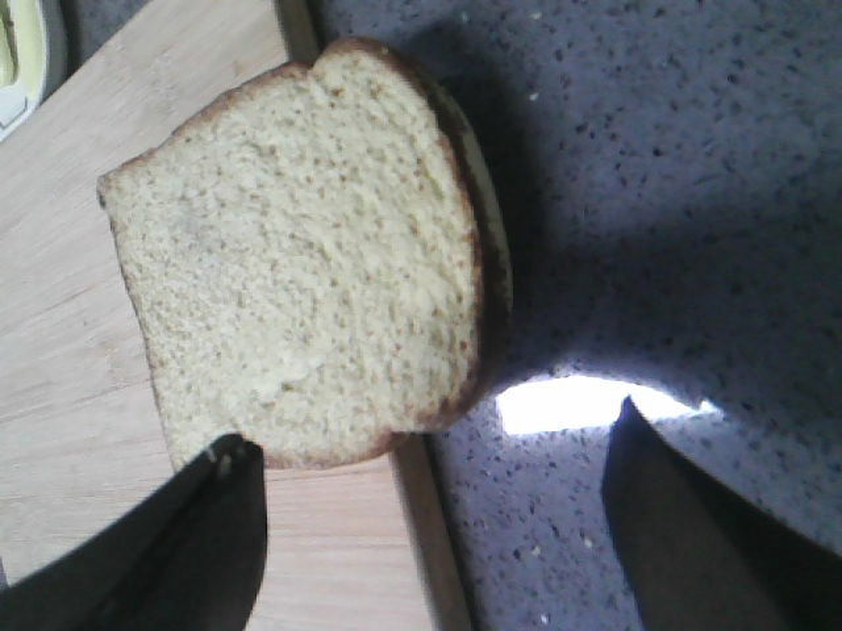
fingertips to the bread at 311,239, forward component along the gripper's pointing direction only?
73 millimetres
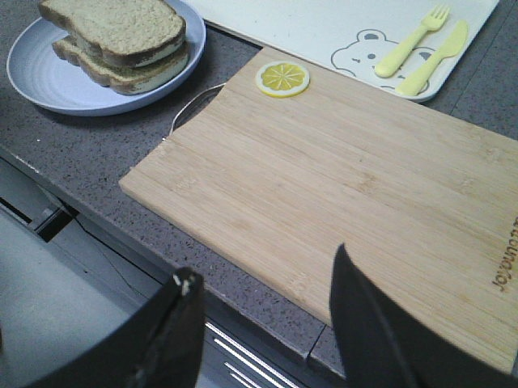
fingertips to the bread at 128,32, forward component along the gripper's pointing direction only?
356 millimetres
